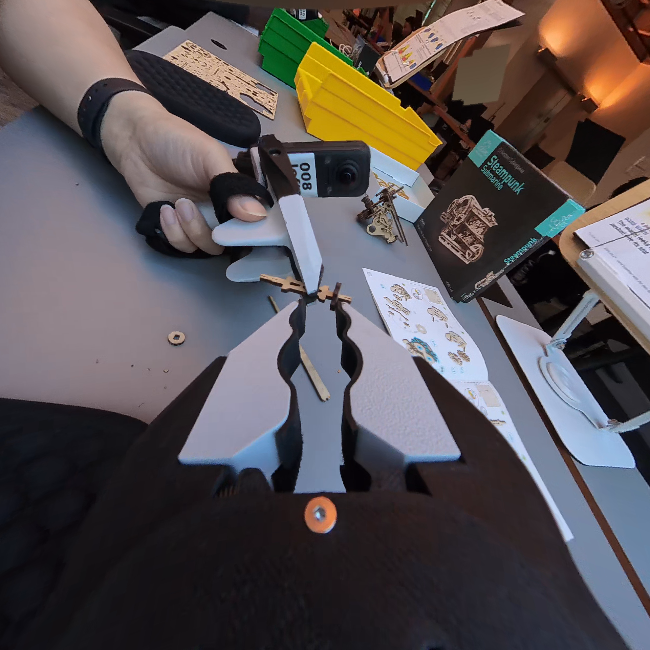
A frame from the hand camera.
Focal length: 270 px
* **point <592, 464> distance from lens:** 32.6 cm
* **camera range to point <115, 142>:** 20.1 cm
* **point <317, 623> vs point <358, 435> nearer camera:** point <317, 623>
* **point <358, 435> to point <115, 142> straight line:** 26.5 cm
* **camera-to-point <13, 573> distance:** 9.6 cm
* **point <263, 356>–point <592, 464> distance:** 44.1 cm
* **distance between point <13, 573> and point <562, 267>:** 213.4 cm
